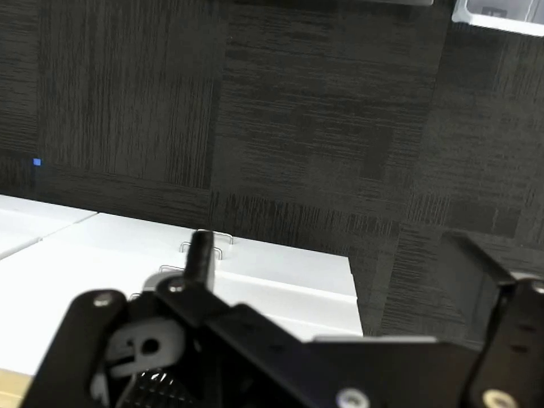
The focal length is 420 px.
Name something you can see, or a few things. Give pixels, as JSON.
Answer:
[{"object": "clear bin", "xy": [514, 17]}]

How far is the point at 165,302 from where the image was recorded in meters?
0.11

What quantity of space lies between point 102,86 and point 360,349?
4.656 feet

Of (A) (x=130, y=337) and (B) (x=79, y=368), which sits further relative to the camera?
(A) (x=130, y=337)

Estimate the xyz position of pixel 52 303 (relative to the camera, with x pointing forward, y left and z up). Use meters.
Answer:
(0.743, 0.403, -0.183)

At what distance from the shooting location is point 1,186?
1462 millimetres

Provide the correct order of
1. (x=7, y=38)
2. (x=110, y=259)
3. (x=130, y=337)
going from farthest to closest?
(x=7, y=38)
(x=110, y=259)
(x=130, y=337)

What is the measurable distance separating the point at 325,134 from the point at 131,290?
743 millimetres

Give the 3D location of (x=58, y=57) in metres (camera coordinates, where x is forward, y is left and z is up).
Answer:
(1.320, 0.694, 0.477)

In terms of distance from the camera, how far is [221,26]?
123.8 centimetres

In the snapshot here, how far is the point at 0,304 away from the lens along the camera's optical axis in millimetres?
715

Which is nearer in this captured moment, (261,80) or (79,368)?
(79,368)

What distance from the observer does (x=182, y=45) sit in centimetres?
126.4

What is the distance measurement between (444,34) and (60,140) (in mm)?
1246

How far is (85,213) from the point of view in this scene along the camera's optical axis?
1282mm

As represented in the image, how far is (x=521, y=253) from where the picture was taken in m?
1.30

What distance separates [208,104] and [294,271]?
1.956 ft

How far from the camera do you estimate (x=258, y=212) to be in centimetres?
136.3
